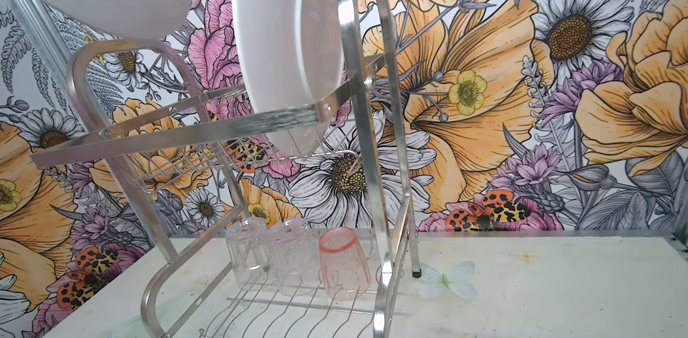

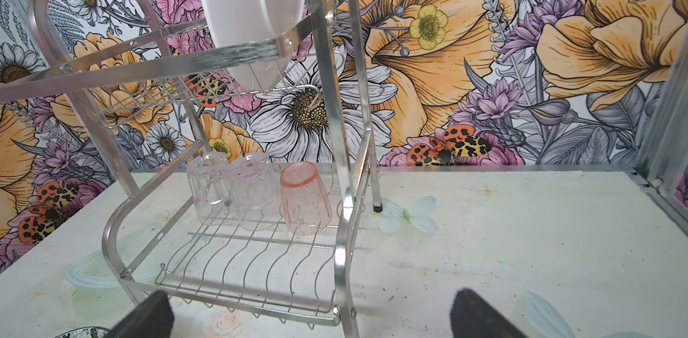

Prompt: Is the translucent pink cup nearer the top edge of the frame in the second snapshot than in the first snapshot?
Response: yes

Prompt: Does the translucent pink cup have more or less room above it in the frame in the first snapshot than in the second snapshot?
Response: more

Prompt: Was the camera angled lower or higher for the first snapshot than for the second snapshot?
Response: higher

